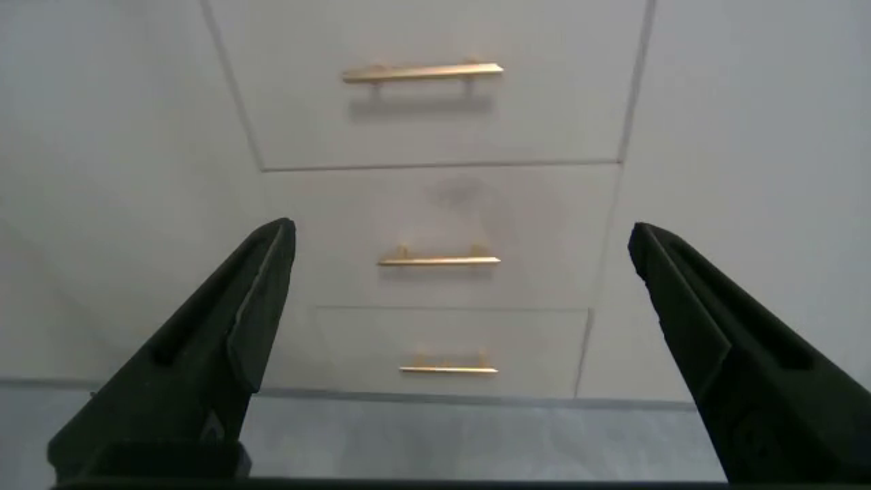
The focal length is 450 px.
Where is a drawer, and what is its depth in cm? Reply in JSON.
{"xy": [536, 115], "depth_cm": 42.6}
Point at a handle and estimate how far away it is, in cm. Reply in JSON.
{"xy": [376, 74], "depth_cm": 40.9}
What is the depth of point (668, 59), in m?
0.381
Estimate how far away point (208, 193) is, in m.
0.532
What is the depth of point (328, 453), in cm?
74.8
